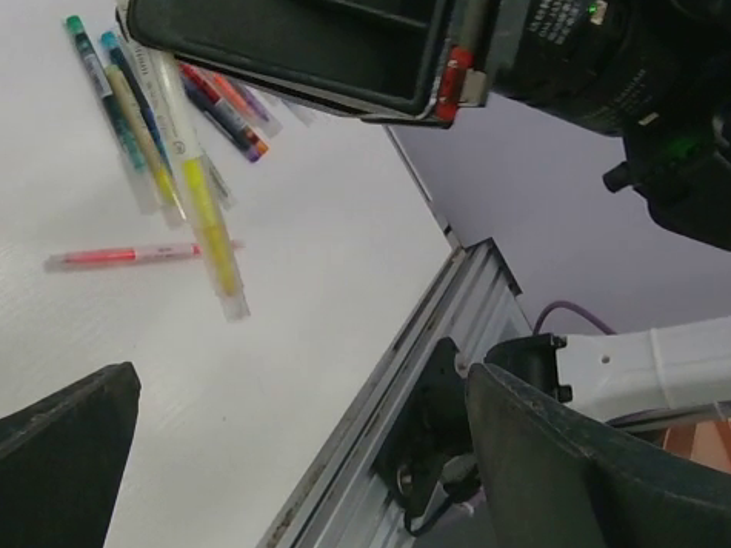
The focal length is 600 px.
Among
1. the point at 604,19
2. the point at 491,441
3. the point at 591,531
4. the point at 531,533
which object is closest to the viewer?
the point at 591,531

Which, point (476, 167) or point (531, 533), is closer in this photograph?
point (531, 533)

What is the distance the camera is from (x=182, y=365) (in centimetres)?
38.6

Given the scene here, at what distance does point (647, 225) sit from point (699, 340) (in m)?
0.327

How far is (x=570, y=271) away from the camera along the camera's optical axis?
2.606ft

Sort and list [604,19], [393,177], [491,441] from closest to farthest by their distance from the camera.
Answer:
[491,441] → [604,19] → [393,177]

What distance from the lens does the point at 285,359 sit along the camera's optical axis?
1.521ft

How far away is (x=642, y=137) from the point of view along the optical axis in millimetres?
256

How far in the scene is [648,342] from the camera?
0.457 metres

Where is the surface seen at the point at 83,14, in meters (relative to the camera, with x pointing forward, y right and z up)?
(0.413, -0.196, 0.180)

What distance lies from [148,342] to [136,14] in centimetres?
26.4

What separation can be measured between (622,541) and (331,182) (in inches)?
20.89

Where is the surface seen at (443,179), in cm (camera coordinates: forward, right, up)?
(78.1, 9.8, 11.9)

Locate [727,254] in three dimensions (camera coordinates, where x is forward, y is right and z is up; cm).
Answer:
(71.7, 41.4, 2.1)

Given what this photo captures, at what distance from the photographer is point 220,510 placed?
0.374 meters

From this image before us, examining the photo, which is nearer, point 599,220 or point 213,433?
point 213,433

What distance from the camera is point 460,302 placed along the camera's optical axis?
71.3cm

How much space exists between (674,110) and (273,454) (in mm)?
323

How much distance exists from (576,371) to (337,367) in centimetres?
19.0

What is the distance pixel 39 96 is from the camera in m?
0.365

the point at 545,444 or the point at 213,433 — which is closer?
the point at 545,444

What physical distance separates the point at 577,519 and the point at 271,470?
363mm

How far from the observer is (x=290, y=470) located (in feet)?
1.417
